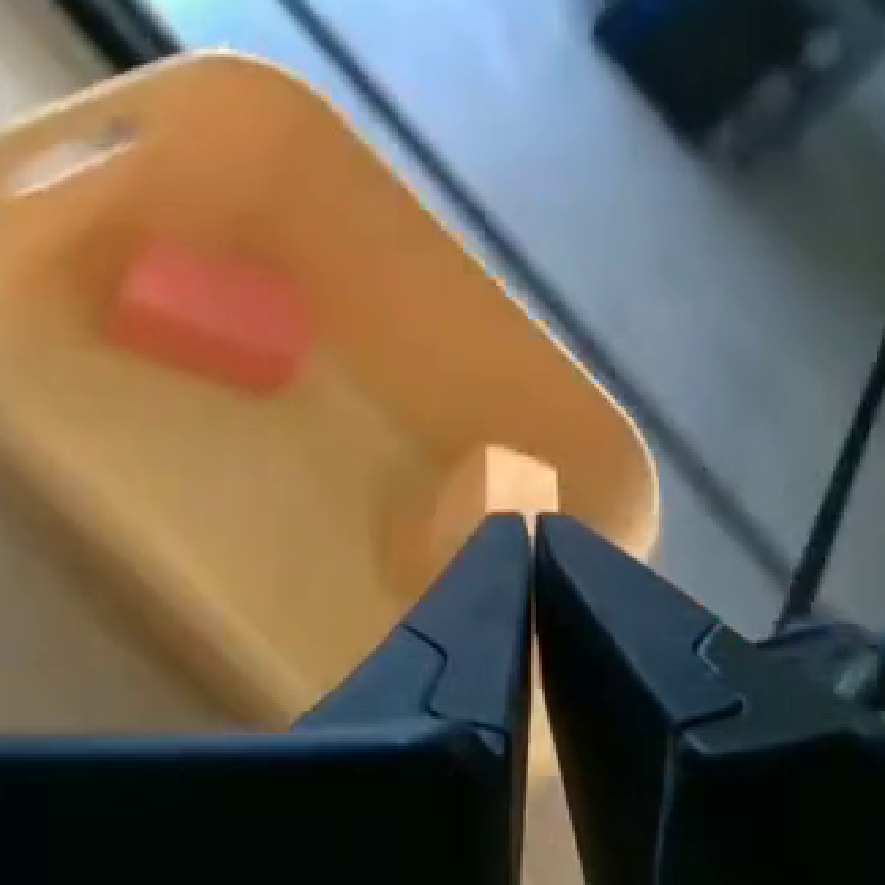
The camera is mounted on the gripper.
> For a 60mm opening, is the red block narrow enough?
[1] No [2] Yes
2
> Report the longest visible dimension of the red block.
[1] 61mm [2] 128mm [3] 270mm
1
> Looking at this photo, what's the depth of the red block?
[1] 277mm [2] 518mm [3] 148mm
1
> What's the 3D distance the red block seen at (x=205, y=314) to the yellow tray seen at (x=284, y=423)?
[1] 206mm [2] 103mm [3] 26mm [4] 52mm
4
